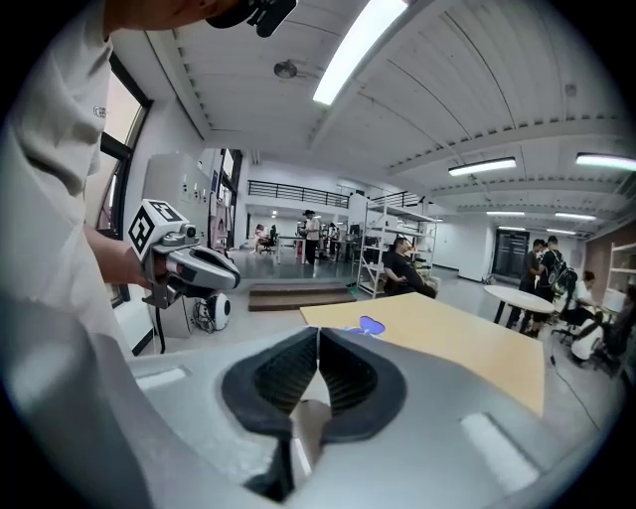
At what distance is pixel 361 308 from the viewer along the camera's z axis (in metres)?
0.85

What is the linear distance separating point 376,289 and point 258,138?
364.9 centimetres

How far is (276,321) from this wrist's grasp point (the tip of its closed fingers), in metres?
2.12

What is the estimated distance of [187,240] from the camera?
0.21 m

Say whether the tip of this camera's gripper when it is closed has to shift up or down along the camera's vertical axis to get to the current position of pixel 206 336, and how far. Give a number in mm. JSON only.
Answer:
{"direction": "down", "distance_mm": 881}

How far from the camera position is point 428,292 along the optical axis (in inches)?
76.35

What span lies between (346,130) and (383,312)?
271.8cm

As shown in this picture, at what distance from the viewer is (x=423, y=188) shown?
375.0 centimetres

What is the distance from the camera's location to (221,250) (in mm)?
2738

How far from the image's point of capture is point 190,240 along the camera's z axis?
214 mm

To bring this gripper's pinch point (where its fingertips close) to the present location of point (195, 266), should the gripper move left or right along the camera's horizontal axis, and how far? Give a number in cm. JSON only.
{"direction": "left", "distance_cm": 17.1}

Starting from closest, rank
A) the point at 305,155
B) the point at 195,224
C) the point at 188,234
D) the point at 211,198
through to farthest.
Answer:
the point at 188,234, the point at 195,224, the point at 211,198, the point at 305,155

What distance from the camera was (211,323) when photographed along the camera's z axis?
142.3 centimetres

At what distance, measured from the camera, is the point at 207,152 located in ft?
7.23

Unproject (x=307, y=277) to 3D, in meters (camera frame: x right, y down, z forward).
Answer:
(-0.254, 0.507, 3.212)

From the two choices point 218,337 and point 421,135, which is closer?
point 218,337

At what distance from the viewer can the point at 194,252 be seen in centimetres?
20.7

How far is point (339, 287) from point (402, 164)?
3.04m

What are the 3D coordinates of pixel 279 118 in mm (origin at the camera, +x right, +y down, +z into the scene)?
(-620, -2130, 1836)

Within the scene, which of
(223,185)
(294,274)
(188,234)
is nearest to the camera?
(188,234)

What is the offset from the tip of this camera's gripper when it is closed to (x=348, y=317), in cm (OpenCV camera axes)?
(15.8, 27.6, 63.3)

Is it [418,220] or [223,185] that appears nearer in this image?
[418,220]

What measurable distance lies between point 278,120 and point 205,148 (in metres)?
1.53

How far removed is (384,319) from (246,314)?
194.2 centimetres

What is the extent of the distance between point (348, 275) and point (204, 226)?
10.232ft

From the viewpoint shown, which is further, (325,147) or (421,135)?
(325,147)

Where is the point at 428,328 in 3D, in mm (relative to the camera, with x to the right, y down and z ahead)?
(561, 380, 622)
